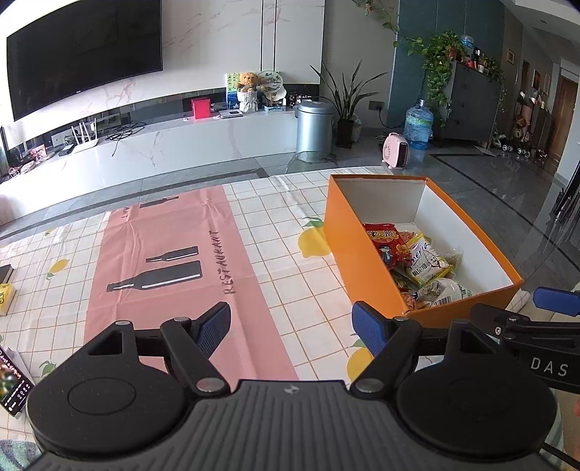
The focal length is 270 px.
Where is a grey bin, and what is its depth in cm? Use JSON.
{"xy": [315, 115], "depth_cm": 162.0}
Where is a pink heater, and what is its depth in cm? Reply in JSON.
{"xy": [395, 149], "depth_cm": 173.7}
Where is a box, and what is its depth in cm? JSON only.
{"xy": [347, 211], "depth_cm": 38.8}
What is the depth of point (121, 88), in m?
1.362
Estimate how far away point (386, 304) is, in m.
0.281
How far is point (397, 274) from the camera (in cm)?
40.6
